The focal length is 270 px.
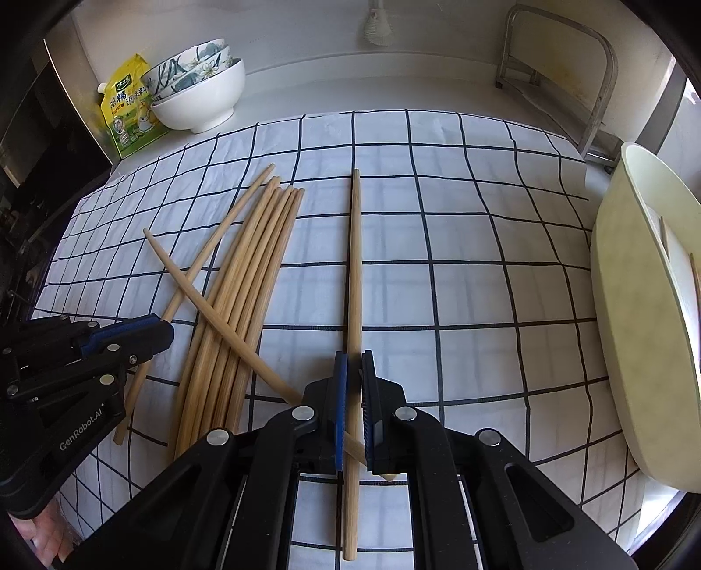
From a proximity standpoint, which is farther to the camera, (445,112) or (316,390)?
(445,112)

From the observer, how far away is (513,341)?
4.92 inches

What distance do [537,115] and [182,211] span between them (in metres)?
0.424

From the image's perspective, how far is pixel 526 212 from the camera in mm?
161

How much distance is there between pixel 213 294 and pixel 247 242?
3.9 cm

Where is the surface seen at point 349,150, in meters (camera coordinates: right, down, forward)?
(-0.002, -0.123, 0.199)

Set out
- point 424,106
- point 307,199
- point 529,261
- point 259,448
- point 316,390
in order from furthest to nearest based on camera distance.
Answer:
point 424,106 → point 307,199 → point 529,261 → point 316,390 → point 259,448

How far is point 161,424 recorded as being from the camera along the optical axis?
0.119 meters

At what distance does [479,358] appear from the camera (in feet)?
0.407

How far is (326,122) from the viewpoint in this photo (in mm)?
198

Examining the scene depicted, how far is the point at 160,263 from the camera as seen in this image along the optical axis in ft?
0.560

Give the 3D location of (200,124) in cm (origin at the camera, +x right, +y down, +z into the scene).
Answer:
(-19.4, -22.3, 25.0)

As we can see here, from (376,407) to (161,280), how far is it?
0.582 ft

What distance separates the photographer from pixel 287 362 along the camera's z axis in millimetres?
133

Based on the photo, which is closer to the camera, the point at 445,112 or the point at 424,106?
the point at 445,112

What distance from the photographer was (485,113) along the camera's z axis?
0.777 feet

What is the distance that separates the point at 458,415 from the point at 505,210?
0.142m
